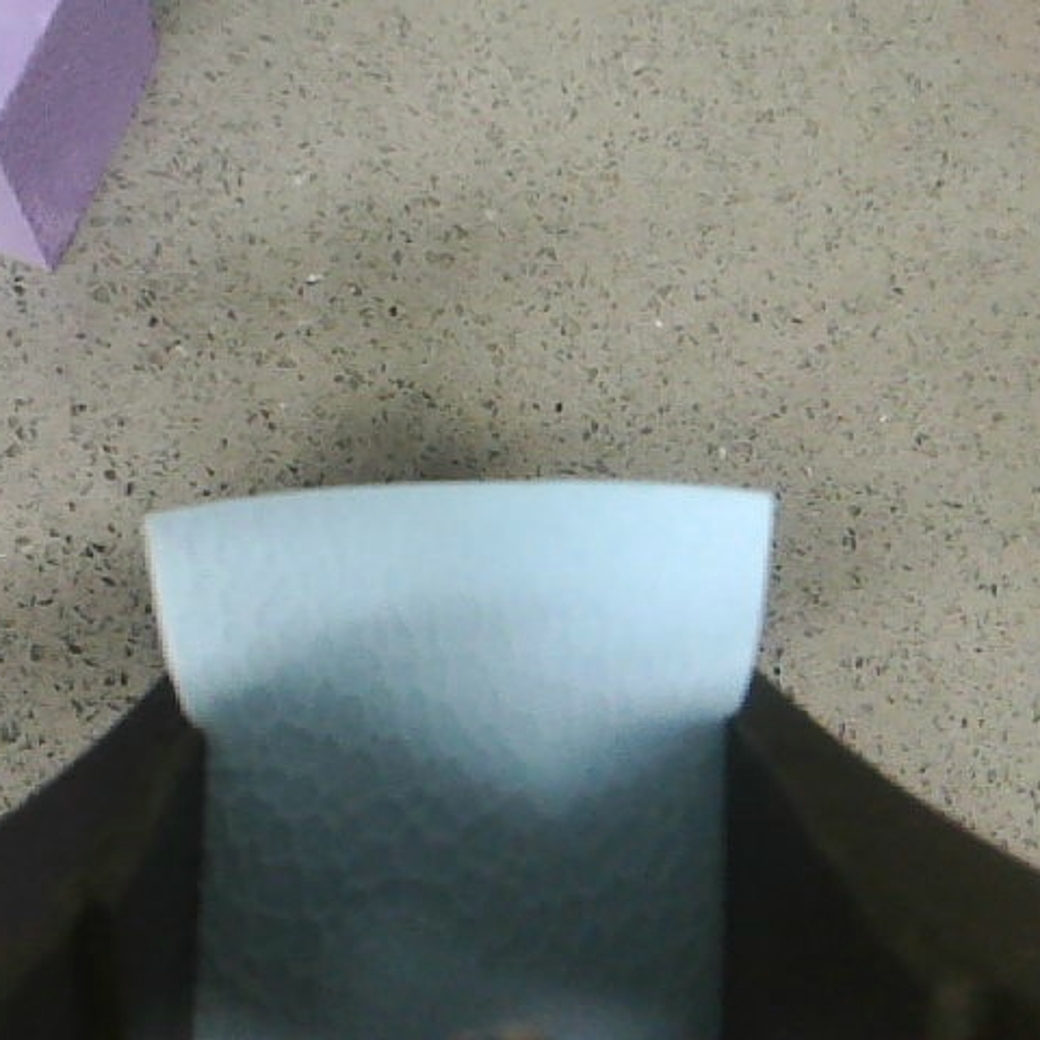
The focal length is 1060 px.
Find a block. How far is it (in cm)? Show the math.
Position in the image: (458, 651)
Edge pixels: (209, 760), (724, 760)
Size in pixels = 724 - 209 = 515 px
Physical size ~ 4.7 cm
Depth = focal length * physical size / size in pixels = 1060 * 4.7 / 515 = 9.7 cm
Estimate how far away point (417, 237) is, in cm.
25.8
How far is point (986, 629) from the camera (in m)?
0.264
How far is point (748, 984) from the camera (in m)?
0.091
